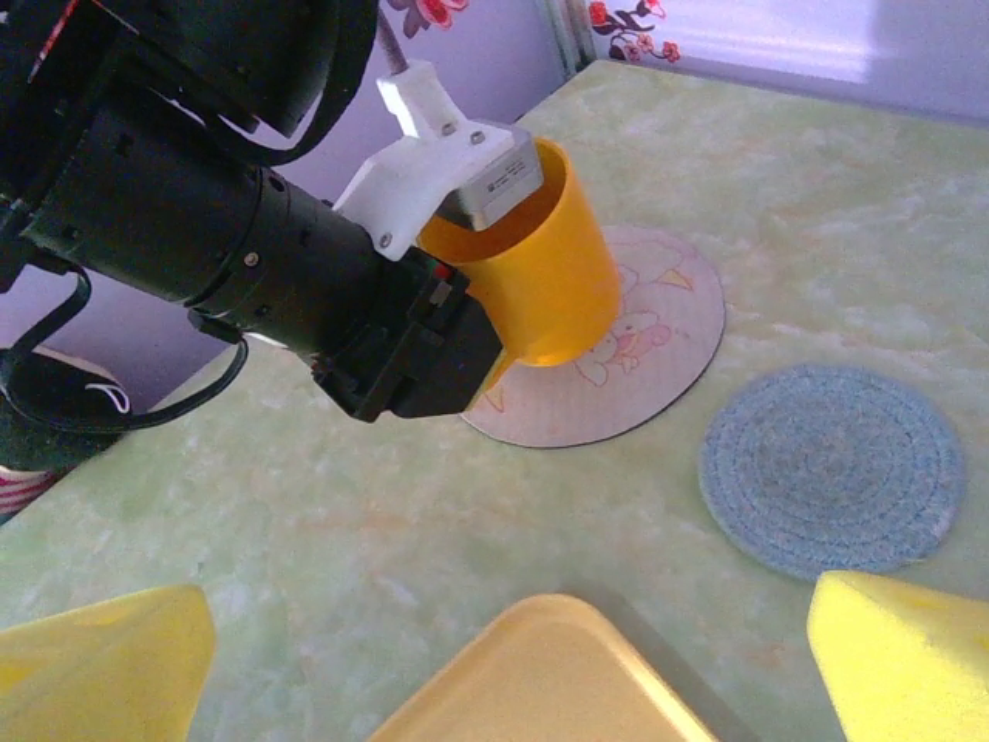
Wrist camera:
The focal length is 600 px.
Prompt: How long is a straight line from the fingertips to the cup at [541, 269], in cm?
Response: 19.4 centimetres

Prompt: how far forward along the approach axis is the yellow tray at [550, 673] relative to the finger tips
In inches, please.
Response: 4.3 inches

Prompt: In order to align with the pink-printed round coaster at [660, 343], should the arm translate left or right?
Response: right

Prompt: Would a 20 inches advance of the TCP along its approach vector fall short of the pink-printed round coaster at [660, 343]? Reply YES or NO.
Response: NO

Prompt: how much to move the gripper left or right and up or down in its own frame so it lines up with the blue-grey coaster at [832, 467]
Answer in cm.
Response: 14.6 centimetres to the right / 7.7 centimetres down

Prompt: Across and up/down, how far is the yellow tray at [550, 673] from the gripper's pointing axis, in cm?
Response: 2.0 centimetres to the right / 15.2 centimetres down

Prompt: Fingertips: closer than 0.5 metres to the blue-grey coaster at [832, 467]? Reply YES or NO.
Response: YES

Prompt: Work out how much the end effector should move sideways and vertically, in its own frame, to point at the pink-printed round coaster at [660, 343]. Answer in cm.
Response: 9.0 centimetres to the right / 5.7 centimetres down

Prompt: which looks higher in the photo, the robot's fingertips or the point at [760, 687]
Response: the robot's fingertips

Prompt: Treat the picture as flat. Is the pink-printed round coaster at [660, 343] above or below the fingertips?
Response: above

